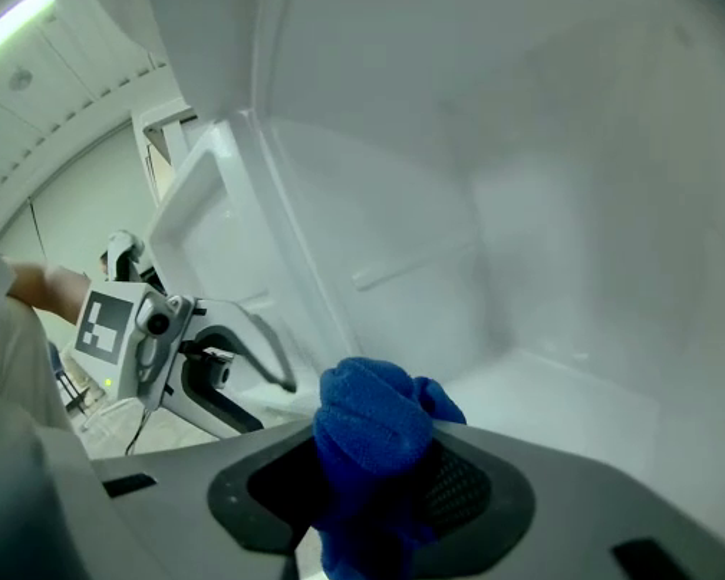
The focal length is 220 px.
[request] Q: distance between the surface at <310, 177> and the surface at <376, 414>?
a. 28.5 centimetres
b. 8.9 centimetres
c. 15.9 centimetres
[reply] c. 15.9 centimetres
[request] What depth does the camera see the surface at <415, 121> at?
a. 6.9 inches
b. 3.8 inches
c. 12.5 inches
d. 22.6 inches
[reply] a. 6.9 inches
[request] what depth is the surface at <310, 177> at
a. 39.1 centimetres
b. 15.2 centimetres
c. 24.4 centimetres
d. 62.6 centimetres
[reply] b. 15.2 centimetres
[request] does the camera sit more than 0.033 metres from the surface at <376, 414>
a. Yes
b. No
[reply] a. Yes
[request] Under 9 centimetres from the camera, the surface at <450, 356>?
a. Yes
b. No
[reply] b. No
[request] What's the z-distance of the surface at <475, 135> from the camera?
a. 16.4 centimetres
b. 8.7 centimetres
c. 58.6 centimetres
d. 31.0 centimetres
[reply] a. 16.4 centimetres
